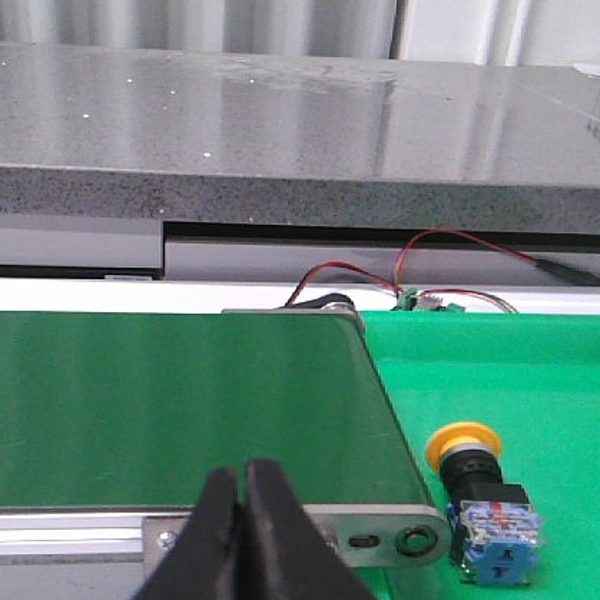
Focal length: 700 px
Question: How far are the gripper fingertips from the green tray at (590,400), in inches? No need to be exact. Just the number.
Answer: 16

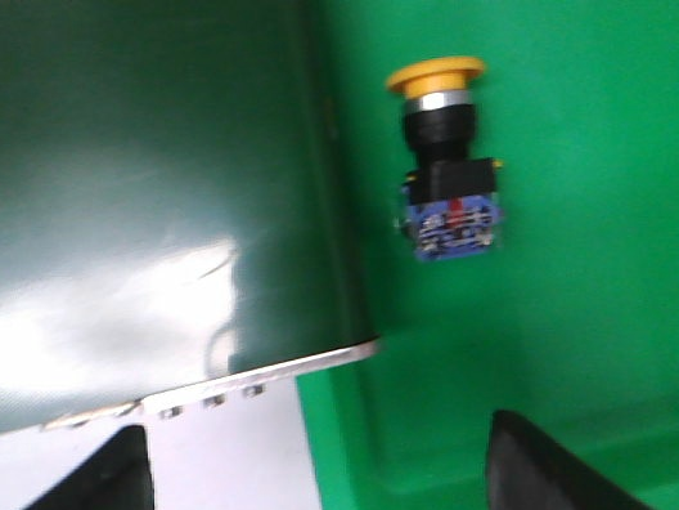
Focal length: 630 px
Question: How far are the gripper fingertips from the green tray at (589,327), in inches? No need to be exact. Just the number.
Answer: 8

